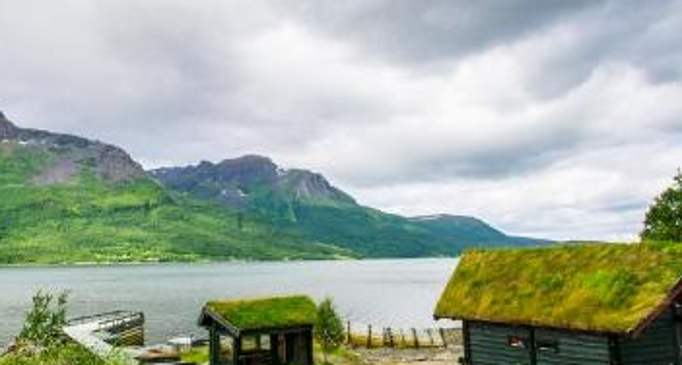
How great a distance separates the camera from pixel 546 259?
3178 cm

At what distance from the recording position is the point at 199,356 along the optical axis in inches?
1648

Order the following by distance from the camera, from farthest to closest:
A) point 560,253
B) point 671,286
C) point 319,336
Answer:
point 319,336
point 560,253
point 671,286

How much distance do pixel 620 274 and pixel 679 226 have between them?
16176 millimetres

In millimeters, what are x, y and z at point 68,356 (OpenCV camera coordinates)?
(-8635, 5520, 17578)

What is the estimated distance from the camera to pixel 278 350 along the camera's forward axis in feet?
111

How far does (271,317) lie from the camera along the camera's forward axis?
33.5 meters

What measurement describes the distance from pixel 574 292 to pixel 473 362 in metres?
6.57

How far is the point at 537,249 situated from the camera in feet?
108

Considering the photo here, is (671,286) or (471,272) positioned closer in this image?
(671,286)

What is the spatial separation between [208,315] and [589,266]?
2044 cm

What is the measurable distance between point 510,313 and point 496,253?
5804 millimetres

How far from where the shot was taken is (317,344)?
4862 centimetres

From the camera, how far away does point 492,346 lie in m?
30.3

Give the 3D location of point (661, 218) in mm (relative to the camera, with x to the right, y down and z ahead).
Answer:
(20836, 2557, 41764)

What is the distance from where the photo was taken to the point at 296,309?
34.6 m

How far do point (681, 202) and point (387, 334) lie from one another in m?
23.8

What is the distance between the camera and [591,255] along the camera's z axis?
3015 centimetres

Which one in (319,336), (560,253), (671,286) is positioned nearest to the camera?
(671,286)

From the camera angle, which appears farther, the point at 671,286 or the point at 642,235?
the point at 642,235

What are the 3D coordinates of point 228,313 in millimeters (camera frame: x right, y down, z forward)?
(-6543, 7593, 33151)

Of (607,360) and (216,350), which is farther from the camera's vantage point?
(216,350)

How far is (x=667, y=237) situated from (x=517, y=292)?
53.0 feet
